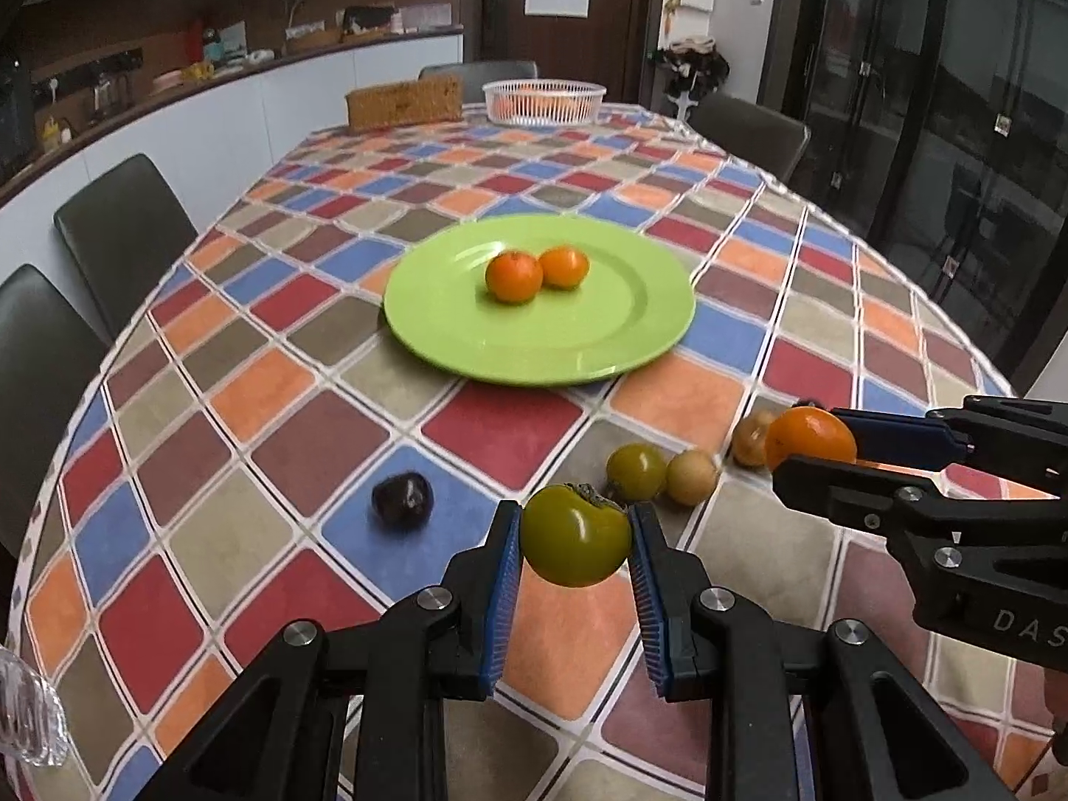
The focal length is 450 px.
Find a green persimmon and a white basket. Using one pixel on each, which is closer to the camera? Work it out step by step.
Green persimmon: at (575, 535), depth: about 10.4 cm
White basket: at (543, 101), depth: about 75.7 cm
Depths: 10.4 < 75.7
Answer: green persimmon
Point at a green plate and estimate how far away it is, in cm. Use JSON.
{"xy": [617, 333], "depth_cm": 28.9}
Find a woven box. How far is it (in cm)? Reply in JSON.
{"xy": [405, 99], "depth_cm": 74.7}
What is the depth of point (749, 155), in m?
0.695
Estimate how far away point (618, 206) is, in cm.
47.0
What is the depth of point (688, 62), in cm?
164.1
